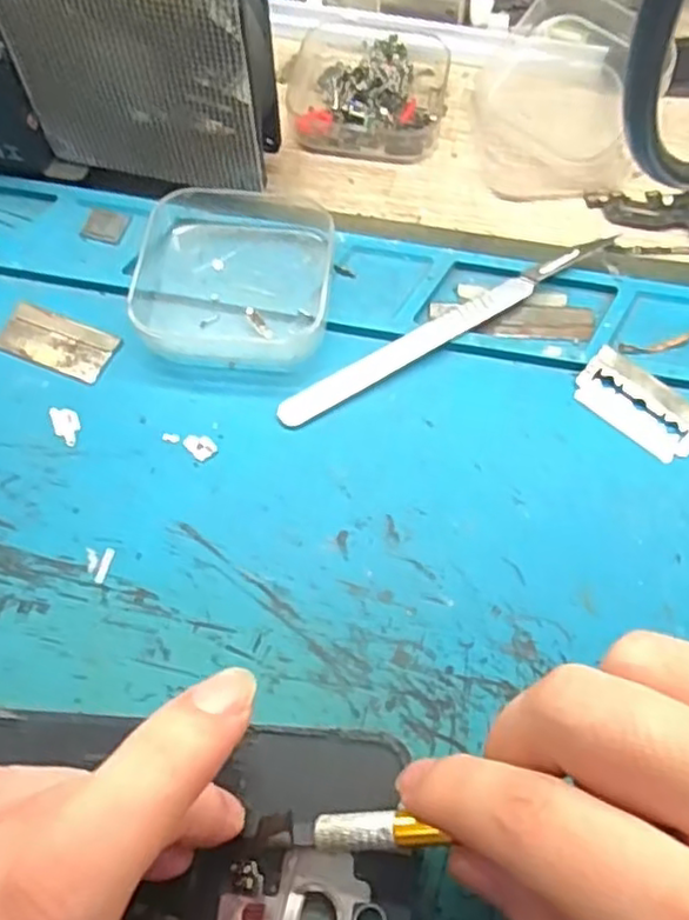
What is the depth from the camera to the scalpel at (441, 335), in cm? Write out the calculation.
Edges: (277, 421), (613, 236)
Physical size across the view ≈ 13.0 cm
Apparent size = √((613 - 277)² + (421 - 236)²) = 384 px
Focal length ≈ 750 px
Distance = focal length × physical size / apparent size = 750 × 13.0 / 384 = 25.4 cm
